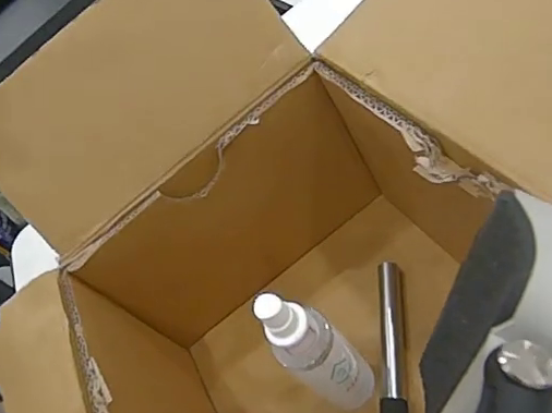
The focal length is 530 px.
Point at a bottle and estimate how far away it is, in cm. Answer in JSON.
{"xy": [314, 347], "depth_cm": 29.8}
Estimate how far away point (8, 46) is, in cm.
75.0
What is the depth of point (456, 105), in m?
0.263
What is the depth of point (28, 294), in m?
0.354
